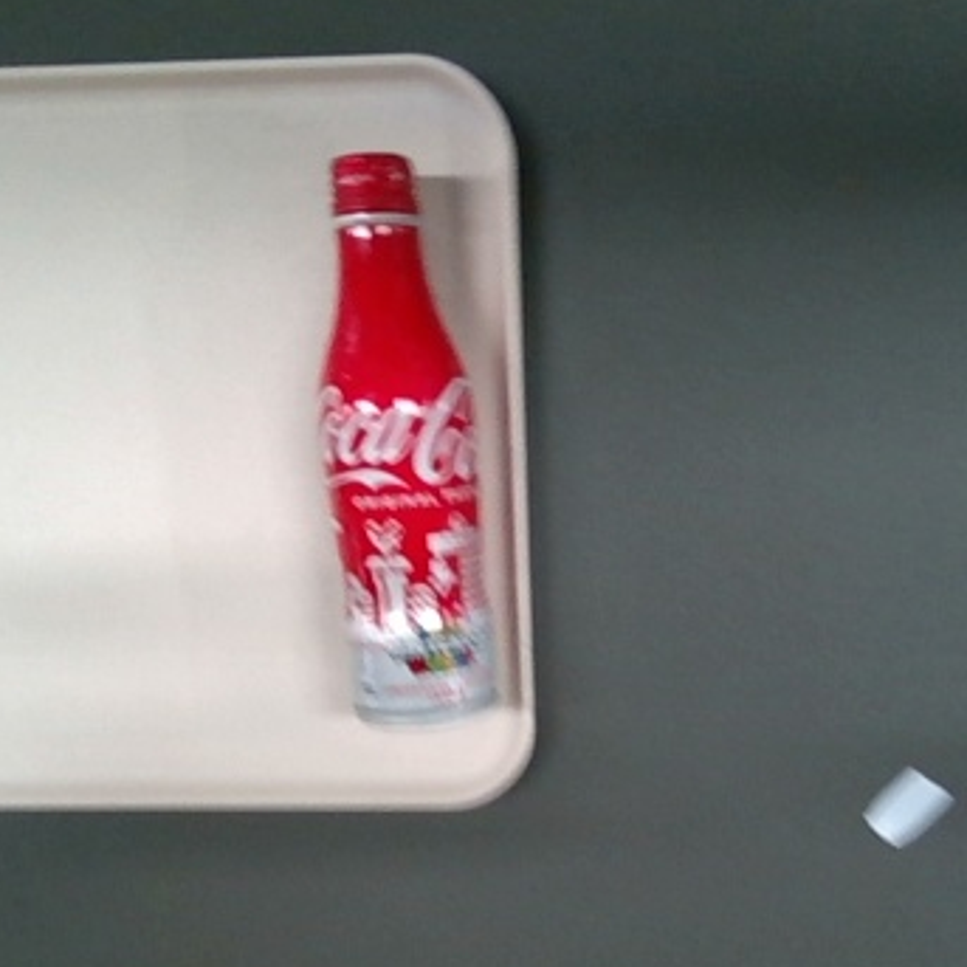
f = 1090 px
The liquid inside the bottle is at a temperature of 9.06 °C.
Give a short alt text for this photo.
Red drink bottle on a cream tray
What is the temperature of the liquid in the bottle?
9.06 °C
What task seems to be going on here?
Possibly sorting items onto a tray
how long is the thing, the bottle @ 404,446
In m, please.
Approximately 0.192 metres.
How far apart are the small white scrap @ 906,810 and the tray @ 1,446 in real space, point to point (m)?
The distance is about 0.376 metres.
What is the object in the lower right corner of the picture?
It is a small white or silvery object that looks like a short cylinder.
